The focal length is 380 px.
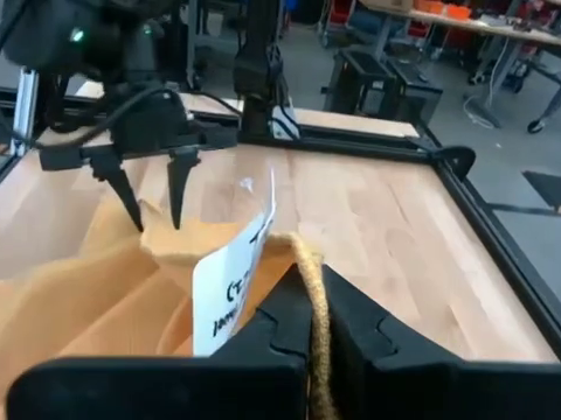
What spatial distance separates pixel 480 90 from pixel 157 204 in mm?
4060

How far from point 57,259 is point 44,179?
16.0 cm

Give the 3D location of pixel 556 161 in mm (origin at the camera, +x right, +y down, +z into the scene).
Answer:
(2108, -370, 2896)

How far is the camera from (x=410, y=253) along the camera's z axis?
1.788ft

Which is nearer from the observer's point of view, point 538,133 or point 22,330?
point 22,330

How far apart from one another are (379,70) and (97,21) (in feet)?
7.098

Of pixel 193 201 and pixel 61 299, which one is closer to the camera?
pixel 61 299

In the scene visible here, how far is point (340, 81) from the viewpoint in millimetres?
2372

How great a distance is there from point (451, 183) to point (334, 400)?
68.9 cm

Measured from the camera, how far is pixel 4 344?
335 mm

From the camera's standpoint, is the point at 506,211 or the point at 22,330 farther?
the point at 506,211

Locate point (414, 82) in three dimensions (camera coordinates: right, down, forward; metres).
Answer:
(0.762, -0.728, 2.170)

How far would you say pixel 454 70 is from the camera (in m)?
4.184

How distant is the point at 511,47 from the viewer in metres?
3.197

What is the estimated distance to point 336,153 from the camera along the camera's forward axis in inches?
28.47

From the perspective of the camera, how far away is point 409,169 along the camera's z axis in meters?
0.729

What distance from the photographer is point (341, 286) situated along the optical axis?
3.46 inches
